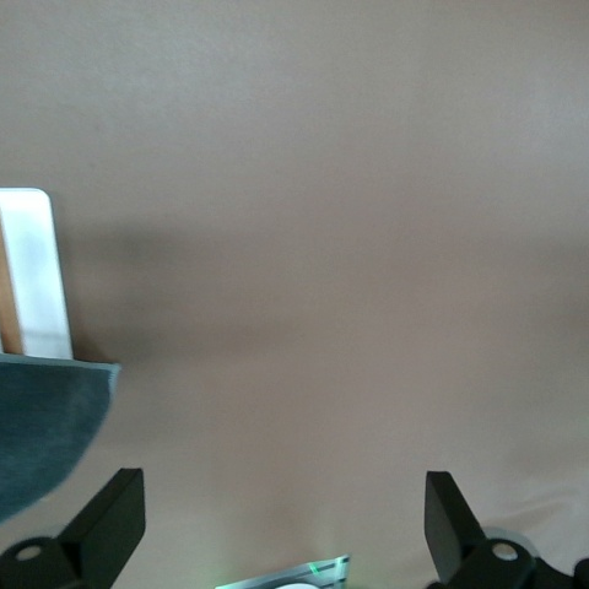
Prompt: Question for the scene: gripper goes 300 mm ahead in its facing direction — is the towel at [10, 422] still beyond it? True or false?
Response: False

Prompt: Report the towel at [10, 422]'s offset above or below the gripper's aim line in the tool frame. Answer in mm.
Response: 41 down

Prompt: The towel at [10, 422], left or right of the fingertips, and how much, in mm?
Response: 210 left

